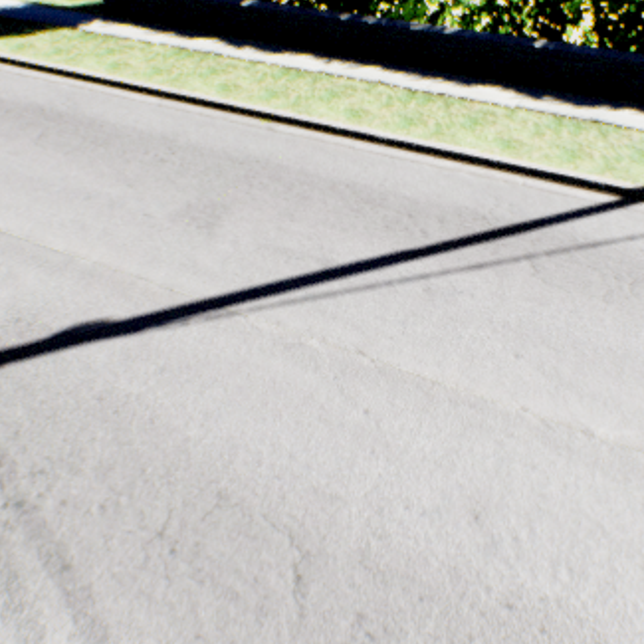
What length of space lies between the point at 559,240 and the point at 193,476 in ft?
16.2

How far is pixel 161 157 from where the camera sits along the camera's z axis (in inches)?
382

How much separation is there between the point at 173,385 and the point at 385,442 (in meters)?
2.04

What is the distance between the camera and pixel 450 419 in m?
5.44

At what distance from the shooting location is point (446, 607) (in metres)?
4.26

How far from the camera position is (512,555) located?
4.46 meters

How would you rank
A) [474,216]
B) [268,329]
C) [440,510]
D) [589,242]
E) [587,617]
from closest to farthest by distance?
[587,617], [440,510], [268,329], [589,242], [474,216]

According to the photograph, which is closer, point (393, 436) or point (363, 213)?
point (393, 436)

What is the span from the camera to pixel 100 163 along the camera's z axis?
31.7 feet

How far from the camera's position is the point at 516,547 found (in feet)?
14.8

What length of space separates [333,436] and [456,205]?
4.09 metres

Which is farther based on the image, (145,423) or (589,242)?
(589,242)

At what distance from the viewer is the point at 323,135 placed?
33.1 feet

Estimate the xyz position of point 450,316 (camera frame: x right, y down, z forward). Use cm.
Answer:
(136, -7, 646)

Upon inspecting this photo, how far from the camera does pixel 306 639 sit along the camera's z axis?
4.23 metres

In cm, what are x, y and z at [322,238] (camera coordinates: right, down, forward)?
(4, -104, 774)

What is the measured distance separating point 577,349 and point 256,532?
3.38m

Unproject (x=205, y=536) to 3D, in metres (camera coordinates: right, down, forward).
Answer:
(-0.80, 1.51, 4.85)

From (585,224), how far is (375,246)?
8.90 feet

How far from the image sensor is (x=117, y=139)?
33.8 ft

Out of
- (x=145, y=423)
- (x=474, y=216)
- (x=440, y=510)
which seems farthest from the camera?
(x=474, y=216)

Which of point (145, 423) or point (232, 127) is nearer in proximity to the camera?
point (145, 423)

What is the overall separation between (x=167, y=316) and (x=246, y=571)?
3.02 metres
